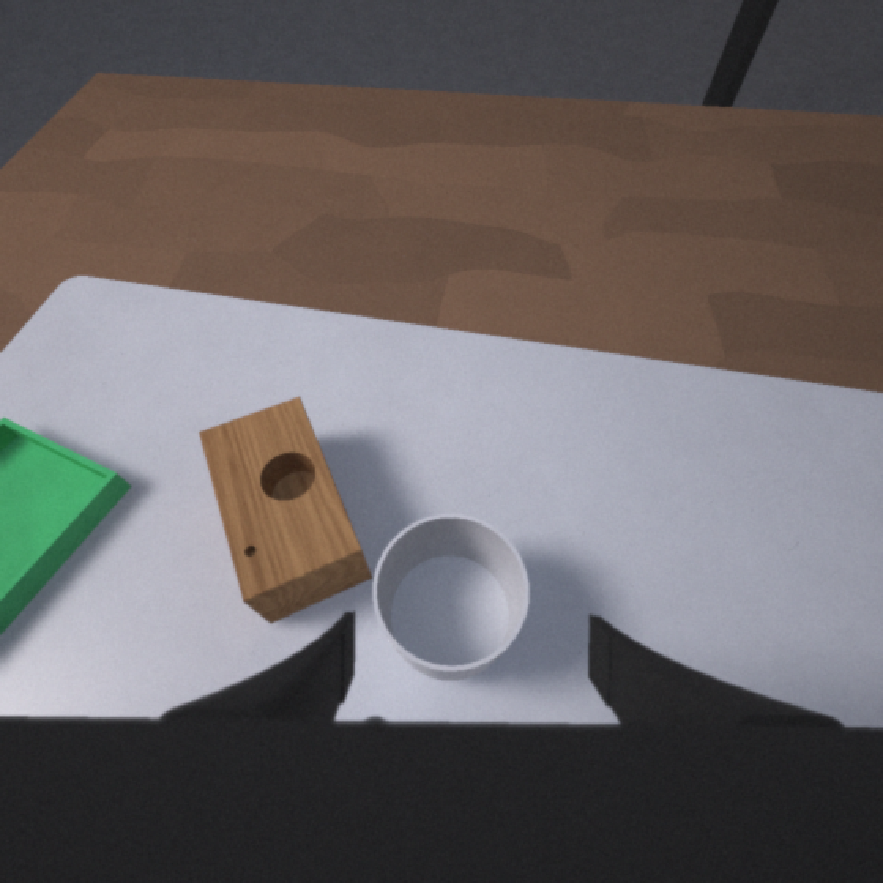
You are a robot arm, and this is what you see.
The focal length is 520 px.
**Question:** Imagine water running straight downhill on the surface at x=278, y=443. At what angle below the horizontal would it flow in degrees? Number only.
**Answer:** 0

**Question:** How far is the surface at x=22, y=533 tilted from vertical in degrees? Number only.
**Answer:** 90

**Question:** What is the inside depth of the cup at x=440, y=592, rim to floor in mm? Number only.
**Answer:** 43

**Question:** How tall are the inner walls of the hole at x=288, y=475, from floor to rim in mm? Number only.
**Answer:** 20

